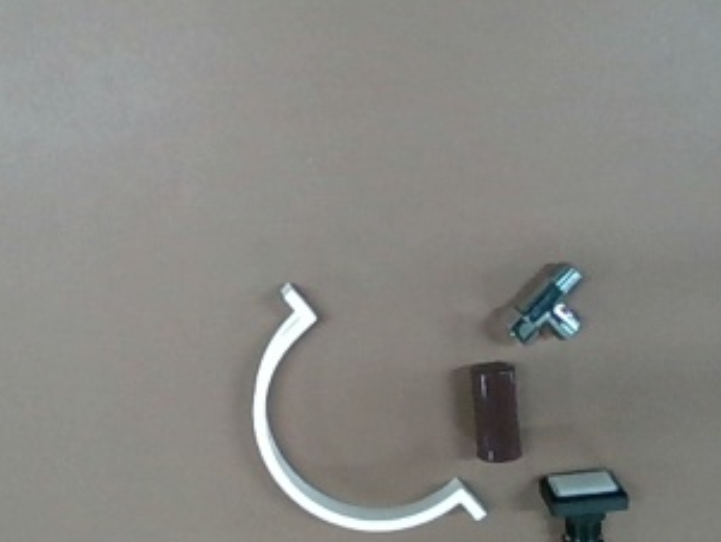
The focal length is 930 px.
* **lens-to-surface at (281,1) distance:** 60 cm
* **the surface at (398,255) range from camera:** 62 cm
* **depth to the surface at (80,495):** 62 cm
